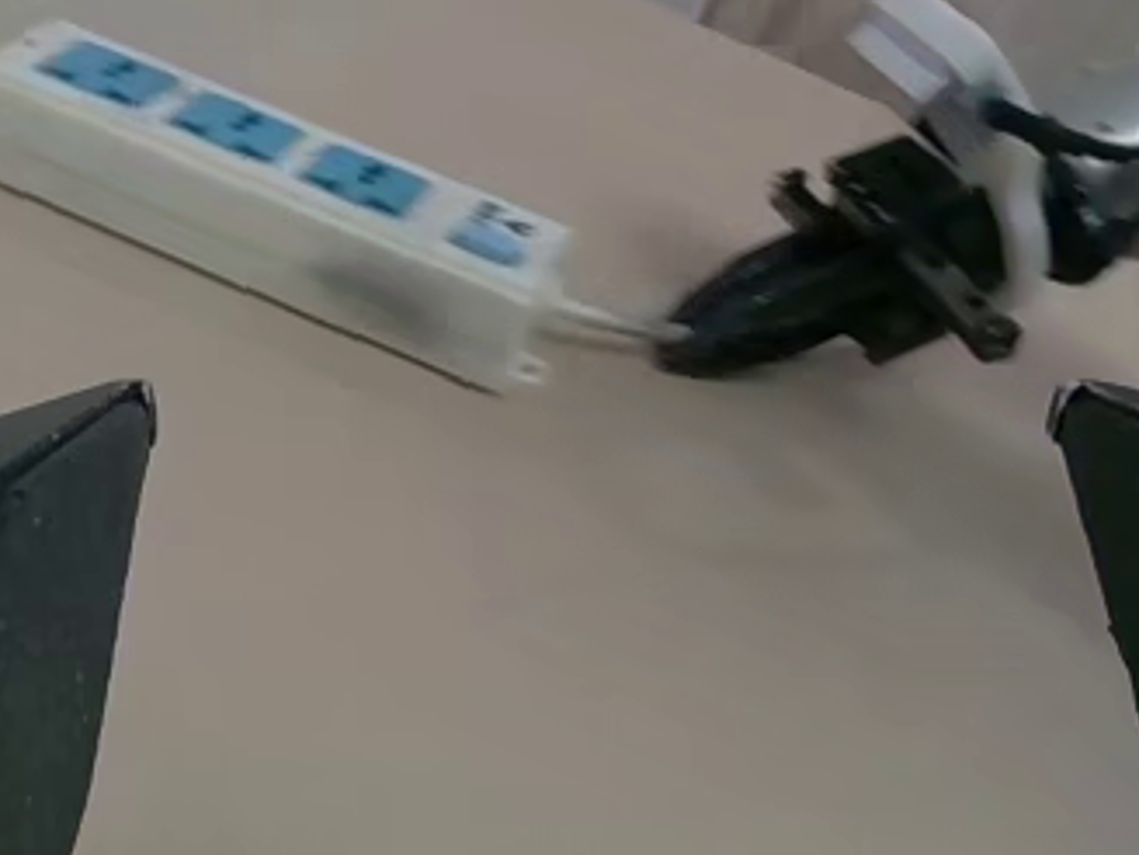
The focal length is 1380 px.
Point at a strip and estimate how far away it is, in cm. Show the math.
Pixel: (258, 168)
Edge pixels: (230, 283), (298, 119)
Size in the image = √((298 - 230)² + (283 - 119)²) = 178 px
True size ≈ 5.4 cm
Distance = focal length × true size / size in the image = 1380 × 5.4 / 178 = 41.9 cm
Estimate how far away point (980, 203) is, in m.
0.405
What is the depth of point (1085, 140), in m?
0.392
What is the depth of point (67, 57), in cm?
40.6
